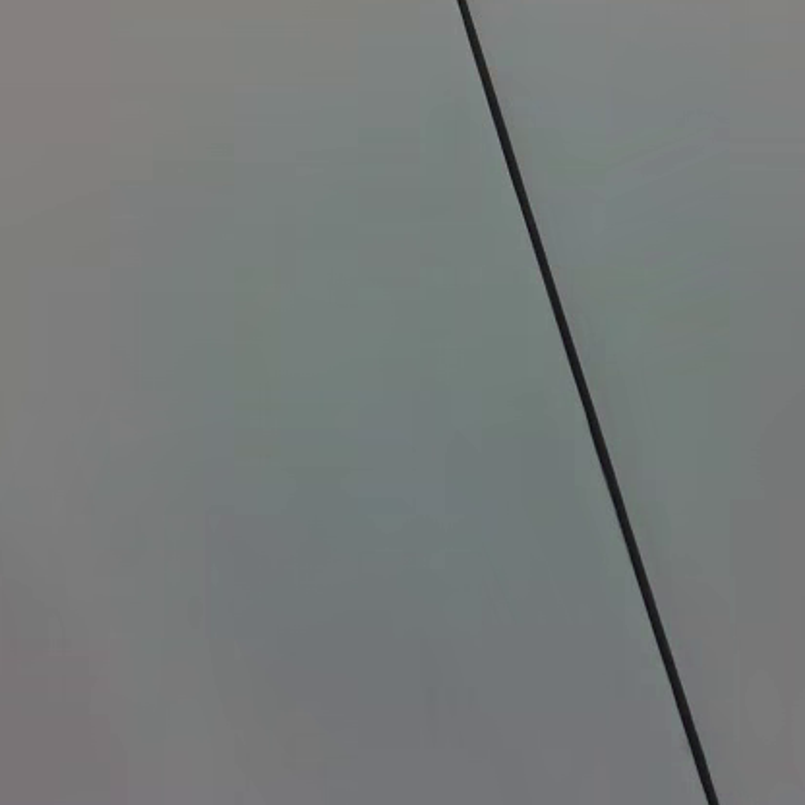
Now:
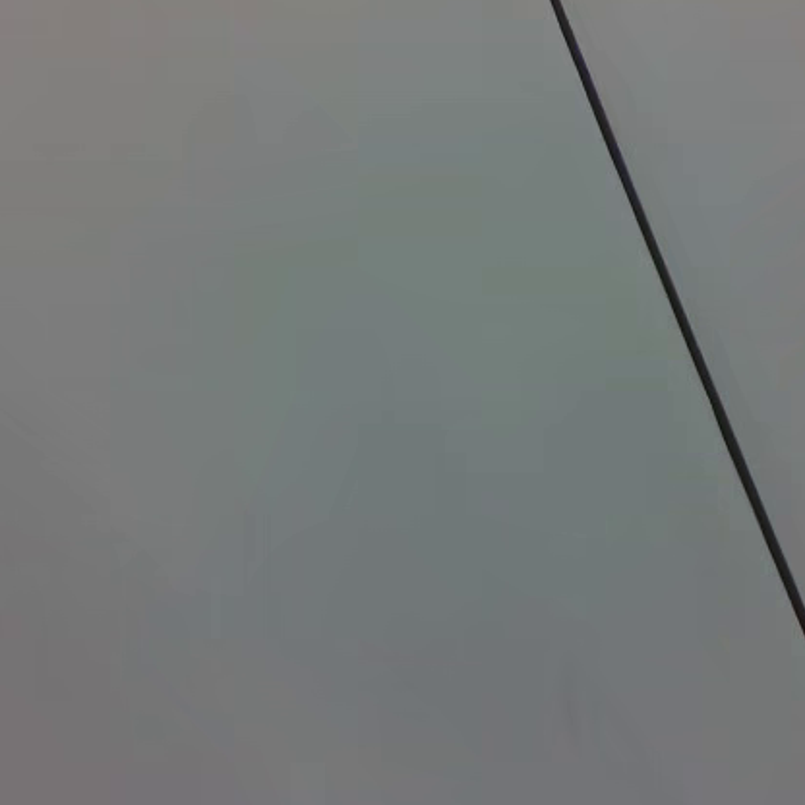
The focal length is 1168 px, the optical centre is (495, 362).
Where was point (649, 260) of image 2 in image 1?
[537, 271]
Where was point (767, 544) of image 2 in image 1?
[627, 550]
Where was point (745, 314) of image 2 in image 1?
[624, 330]
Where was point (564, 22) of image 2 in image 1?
[471, 33]
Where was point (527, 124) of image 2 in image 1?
[429, 130]
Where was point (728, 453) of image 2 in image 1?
[598, 462]
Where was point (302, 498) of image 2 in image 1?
[183, 480]
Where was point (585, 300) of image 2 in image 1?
[473, 306]
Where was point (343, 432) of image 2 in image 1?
[228, 418]
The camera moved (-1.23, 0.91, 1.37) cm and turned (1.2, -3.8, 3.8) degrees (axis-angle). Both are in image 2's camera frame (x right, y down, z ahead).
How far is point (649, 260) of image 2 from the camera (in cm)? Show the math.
Same point in image 1: (537, 271)
Lens distortion: small
With the camera's turn undone = (537, 271) rotated by (-1.2, 3.8, -3.8) degrees = (609, 290)
Parallax in x = 609 - 649 = -40 px
Pixels from centre = 609 - 495 = 114 px
Depth = (focal length * move right - pixels from centre * move ahead) / parallax = (1168 * (-1.23) - 114 * 1.37) / (-40) = (-1436.64 - 156.18) / (-40) = -1592.82 / (-40) = 39.8 cm
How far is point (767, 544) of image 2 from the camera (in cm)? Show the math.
Same point in image 1: (627, 550)
Lens distortion: small
With the camera's turn undone = (627, 550) rotated by (-1.2, 3.8, -3.8) degrees = (720, 565)
Parallax in x = 720 - 767 = -47 px
Pixels from centre = 720 - 495 = 225 px
Depth = (focal length * move right - pixels from centre * move ahead) / parallax = (1168 * (-1.23) - 225 * 1.37) / (-47) = (-1436.64 - 308.25) / (-47) = -1744.89 / (-47) = 37.1 cm
